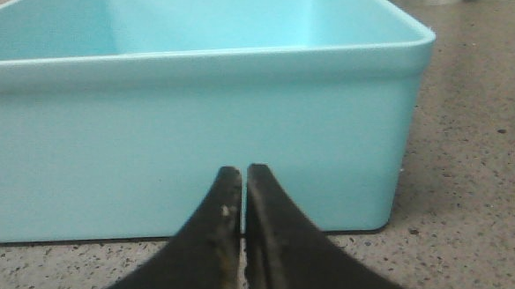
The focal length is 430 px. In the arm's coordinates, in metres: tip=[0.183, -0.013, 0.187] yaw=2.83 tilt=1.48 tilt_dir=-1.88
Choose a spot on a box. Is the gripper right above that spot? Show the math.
Box: at (125, 80)
Where the gripper would land: below the picture
Gap right in the picture ~ -0.048 m
Gap up in the picture ~ 0.078 m
Picture right, in the arm's axes = (cos(yaw), sin(yaw)) = (cos(2.83), sin(2.83)) = (-0.952, 0.307)
Picture up, in the arm's axes = (-sin(yaw), cos(yaw)) = (-0.307, -0.952)
Move = gap right * picture right + gap up * picture up = -0.048 * (-0.952, 0.307) + 0.078 * (-0.307, -0.952) = (0.022, -0.089) m
Target = tip + move = (0.183, -0.013) + (0.022, -0.089) = (0.205, -0.102) m
Distance to move = sqrt(0.022**2 + (-0.089)**2) = 0.092 m
Lined up (within 0.02 m)? 0.092 >= 0.02, so no
